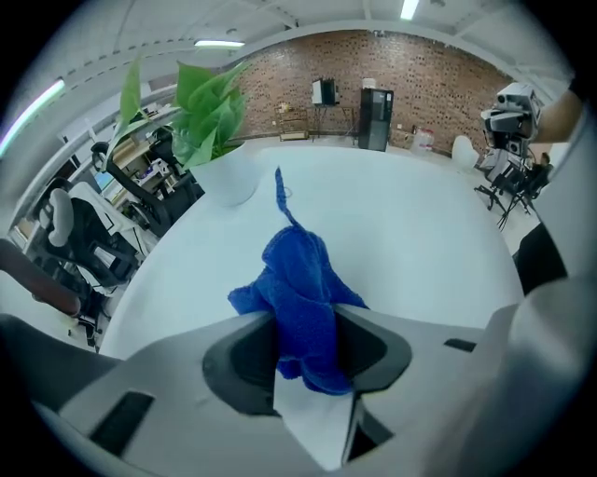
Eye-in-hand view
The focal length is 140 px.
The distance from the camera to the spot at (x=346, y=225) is 168 millimetres.
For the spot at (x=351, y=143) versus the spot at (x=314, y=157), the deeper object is the spot at (x=351, y=143).
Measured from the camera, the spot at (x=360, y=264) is 133 millimetres away.
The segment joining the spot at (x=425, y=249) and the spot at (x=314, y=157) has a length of 294 millimetres.
